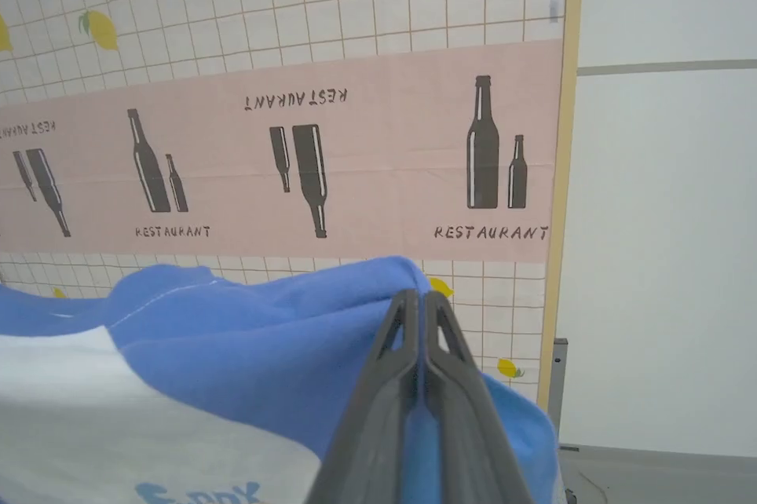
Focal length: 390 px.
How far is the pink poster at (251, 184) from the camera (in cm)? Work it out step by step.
Actual span ~ 31.4 cm
Edge pixels: (251, 71), (251, 254)
Span in pixels = 254 - 71 = 183 px
Depth = focal length * actual span / span in pixels = 390 * 31.4 / 183 = 66.9 cm
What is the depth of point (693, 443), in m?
0.86
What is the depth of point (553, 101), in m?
0.54
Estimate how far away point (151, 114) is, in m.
0.67
